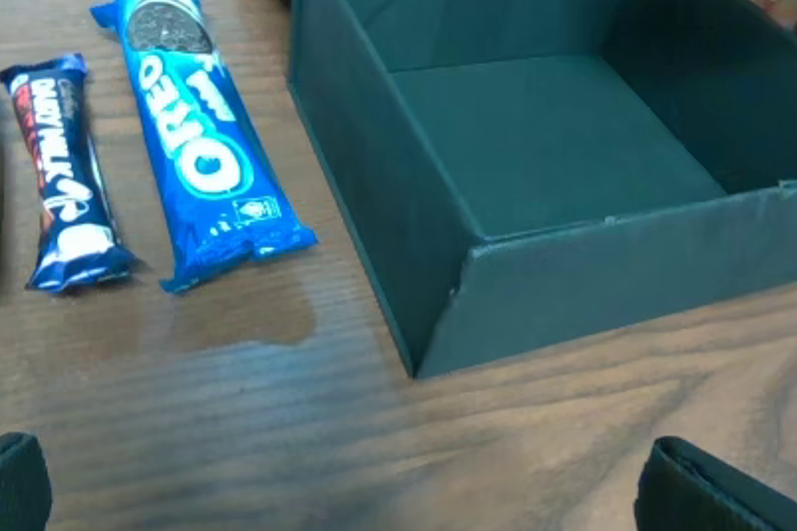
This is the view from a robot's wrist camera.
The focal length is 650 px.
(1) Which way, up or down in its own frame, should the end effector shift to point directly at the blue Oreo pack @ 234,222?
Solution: Move the gripper down.
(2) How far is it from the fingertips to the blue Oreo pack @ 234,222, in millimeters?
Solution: It measures 152 millimeters.
